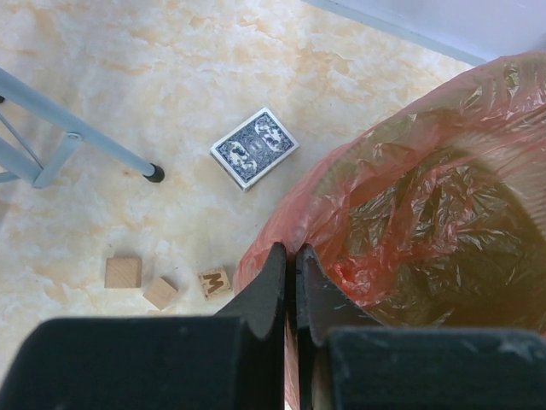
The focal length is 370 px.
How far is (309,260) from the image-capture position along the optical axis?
0.123m

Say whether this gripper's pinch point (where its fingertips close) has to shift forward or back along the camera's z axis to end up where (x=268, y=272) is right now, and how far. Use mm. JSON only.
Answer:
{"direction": "back", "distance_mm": 37}

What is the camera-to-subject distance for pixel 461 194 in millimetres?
266

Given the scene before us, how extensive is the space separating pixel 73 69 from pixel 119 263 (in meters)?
0.241

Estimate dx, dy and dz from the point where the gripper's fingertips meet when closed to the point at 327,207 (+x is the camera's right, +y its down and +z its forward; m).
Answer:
(0.012, -0.018, -0.006)

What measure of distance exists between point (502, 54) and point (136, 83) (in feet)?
1.837

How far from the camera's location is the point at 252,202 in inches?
17.74

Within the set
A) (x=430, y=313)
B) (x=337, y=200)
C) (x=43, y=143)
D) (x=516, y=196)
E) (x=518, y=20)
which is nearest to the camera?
(x=337, y=200)

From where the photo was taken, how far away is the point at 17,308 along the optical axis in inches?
15.09

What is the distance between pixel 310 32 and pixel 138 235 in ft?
1.177

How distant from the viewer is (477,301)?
0.270 meters

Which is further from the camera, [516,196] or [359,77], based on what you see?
[359,77]

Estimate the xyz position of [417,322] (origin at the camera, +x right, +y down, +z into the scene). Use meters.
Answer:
(0.116, 0.094, 0.289)

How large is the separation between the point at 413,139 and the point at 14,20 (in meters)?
0.497

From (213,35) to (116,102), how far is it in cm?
15.3

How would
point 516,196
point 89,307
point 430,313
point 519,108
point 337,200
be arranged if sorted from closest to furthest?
point 337,200, point 519,108, point 516,196, point 430,313, point 89,307

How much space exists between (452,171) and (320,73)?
0.300 m

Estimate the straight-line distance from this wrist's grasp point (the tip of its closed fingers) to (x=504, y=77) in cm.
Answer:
13.9

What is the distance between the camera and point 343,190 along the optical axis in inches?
5.84

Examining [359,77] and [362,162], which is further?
[359,77]

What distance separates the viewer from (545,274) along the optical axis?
0.788 ft

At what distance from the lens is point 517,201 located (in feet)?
0.823

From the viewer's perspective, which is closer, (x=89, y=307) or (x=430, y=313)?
(x=430, y=313)

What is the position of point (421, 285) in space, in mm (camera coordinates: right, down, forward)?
(123, 67, 297)

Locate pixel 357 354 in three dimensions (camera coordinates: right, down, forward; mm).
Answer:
(7, 13, 31)

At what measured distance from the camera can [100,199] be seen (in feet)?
1.377

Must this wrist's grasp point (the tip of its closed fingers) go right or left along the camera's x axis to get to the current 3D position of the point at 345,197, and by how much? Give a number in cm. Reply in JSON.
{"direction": "right", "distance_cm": 2.1}
